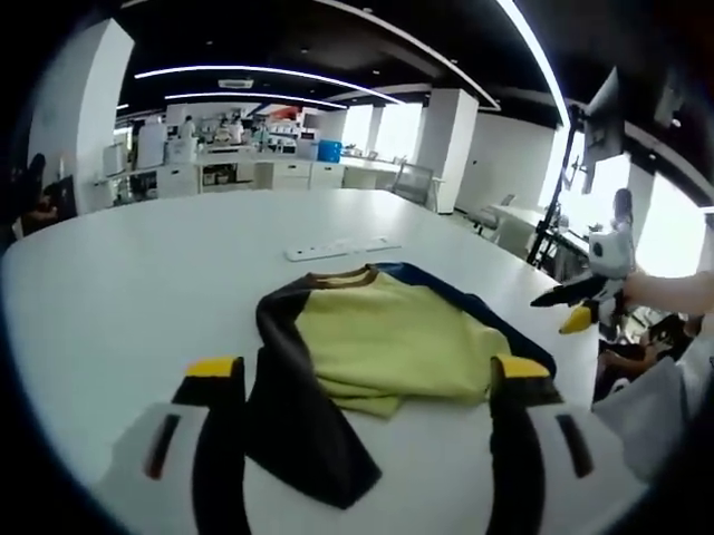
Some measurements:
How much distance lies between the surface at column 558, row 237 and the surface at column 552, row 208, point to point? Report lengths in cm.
15
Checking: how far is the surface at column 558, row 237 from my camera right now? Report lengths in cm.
70
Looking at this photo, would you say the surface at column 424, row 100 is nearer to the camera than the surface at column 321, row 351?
no
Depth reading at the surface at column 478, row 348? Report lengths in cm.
26
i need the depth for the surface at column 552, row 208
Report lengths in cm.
76
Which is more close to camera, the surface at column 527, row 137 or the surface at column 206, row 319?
surface at column 206, row 319
